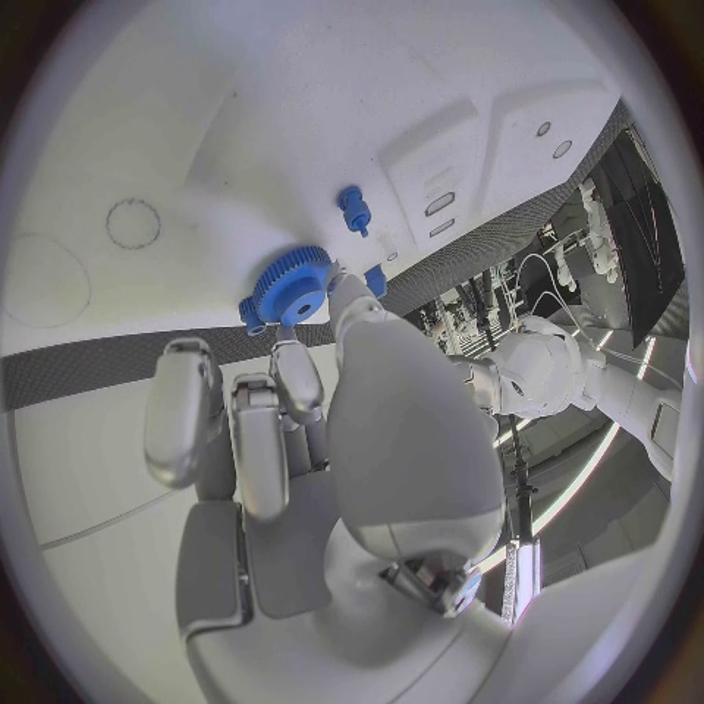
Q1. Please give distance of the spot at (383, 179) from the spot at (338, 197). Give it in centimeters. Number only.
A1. 2.6

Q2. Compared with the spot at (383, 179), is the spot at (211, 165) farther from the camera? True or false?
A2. False

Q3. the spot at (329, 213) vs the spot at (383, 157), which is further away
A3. spot at (329, 213)

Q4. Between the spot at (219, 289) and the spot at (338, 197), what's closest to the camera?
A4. spot at (338, 197)

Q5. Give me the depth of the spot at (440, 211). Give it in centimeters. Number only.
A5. 12.7

